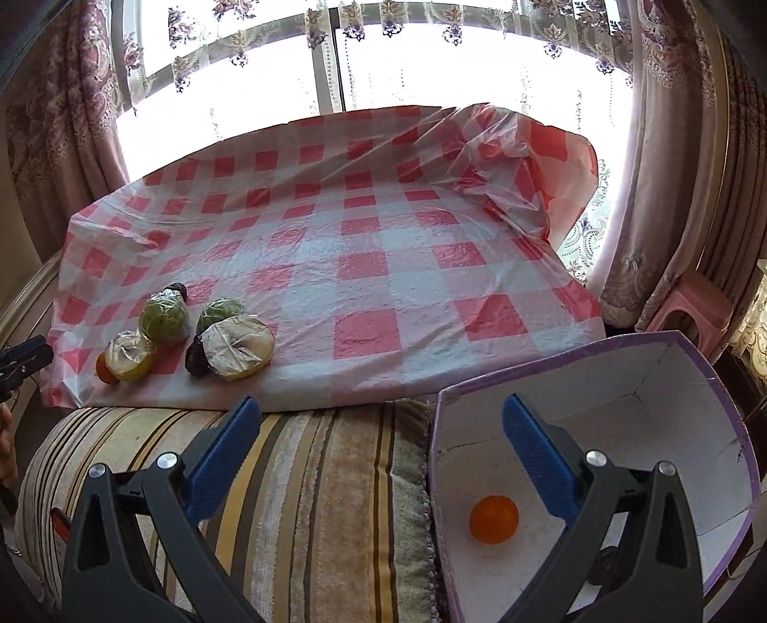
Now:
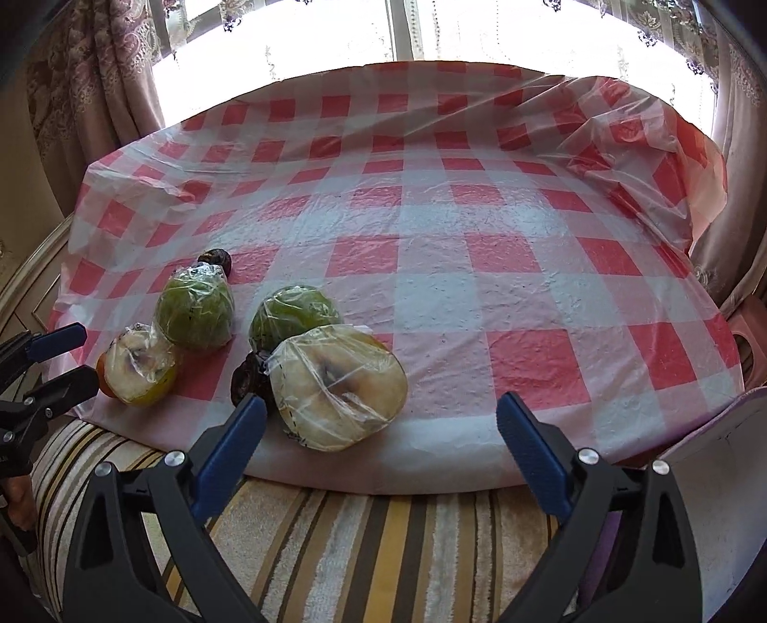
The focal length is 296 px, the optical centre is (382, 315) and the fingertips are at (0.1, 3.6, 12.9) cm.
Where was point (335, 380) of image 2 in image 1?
[236, 341]
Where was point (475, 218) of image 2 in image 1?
[351, 244]
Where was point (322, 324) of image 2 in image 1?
[233, 315]
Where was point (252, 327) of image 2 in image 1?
[197, 325]
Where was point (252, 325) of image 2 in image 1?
[197, 324]
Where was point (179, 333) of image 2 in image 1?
[154, 331]
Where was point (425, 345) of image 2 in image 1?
[296, 327]
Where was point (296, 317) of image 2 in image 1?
[221, 315]
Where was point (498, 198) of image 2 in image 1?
[376, 226]
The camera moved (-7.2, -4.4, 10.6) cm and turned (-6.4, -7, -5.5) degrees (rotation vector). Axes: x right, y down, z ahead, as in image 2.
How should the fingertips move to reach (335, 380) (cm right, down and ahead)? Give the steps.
Same point in image 1: (236, 341)
Lens distortion: small
With the camera's turn undone = (236, 341) rotated by (6.4, 7, 5.5) degrees = (279, 296)
Parallax in y = 296 - 380 = -84 px
Pixels from centre = 296 - 315 = -19 px
Depth = (focal length * move down - pixels from centre * move ahead) / parallax = (296 * (-4.4) - (-19) * 10.6) / (-84) = (-1302.4 - (-201.4)) / (-84) = -1101 / (-84) = 13.1 cm
Right of the camera = (x - centre x) * depth / focal length = (335 - 382) * 13.1 / 296 = -2.1 cm
Down from the camera = (y - centre y) * depth / focal length = (380 - 315) * 13.1 / 296 = 2.9 cm
From the fingertips = (right, down, depth) - fingertips = (-2.1, 2.9, 13.1) - (0.1, 3.6, 12.9) = (-2.2, -0.7, 0.2) cm
Between the fingers? maybe
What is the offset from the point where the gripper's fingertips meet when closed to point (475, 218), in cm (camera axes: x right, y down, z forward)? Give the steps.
Same point in image 1: (351, 244)
Lens distortion: too large to triangulate
Estimated depth ~ 26.3 cm
Right of the camera ~ 8.9 cm
Down from the camera ~ -9.3 cm
From the fingertips = (right, down, depth) - fingertips = (8.9, -9.3, 26.3) - (0.1, 3.6, 12.9) = (8.8, -12.9, 13.4) cm
Between the fingers? no
